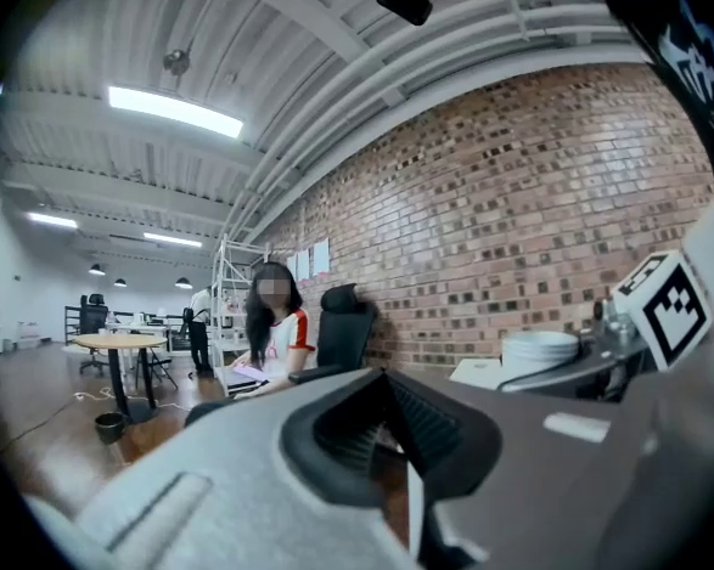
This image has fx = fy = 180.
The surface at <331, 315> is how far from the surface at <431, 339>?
62.9 cm

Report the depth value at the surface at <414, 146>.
96.3 cm

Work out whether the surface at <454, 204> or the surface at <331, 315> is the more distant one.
the surface at <331, 315>

